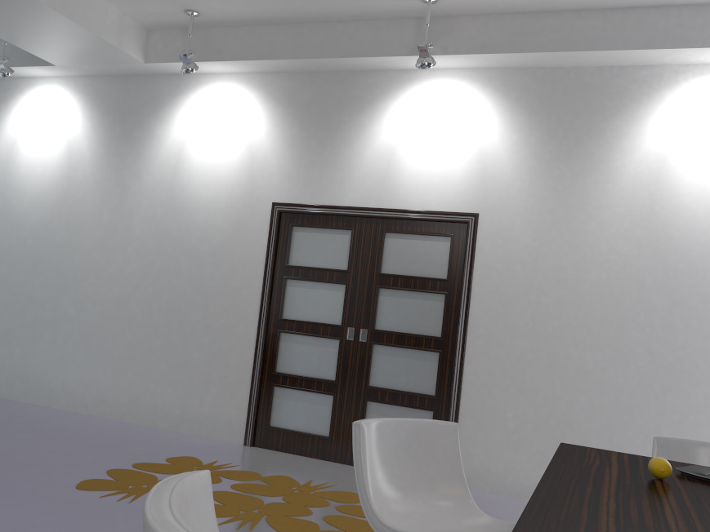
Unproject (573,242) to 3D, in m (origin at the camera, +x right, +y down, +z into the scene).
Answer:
(1.59, -0.17, 5.31)

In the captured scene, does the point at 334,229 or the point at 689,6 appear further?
the point at 334,229

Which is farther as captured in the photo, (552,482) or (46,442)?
(46,442)

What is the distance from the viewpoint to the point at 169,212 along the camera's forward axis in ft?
21.3

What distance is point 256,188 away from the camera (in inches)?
245

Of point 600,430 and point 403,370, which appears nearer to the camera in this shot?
point 600,430

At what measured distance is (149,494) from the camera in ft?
4.73

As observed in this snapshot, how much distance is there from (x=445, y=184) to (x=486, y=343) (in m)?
1.26

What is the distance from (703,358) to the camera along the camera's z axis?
496 cm

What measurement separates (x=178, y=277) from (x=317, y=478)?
2.28 meters

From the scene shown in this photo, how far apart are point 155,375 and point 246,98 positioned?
2.59 meters

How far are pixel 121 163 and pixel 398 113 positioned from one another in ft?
8.87

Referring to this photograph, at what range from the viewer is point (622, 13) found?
199 inches

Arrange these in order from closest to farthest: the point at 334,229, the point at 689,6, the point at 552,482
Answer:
the point at 552,482 → the point at 689,6 → the point at 334,229

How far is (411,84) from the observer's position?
5.85 m

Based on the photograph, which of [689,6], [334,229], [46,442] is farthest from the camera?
[334,229]

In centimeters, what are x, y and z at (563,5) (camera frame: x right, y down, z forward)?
(146, -183, 511)

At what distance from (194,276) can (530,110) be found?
3138 millimetres

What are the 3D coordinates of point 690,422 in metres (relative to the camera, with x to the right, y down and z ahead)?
(2.25, 1.05, 4.95)

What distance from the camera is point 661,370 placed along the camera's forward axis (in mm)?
5038

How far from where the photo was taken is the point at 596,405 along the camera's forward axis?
5152mm

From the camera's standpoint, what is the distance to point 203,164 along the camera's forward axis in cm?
643

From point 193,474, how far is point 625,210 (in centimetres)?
435
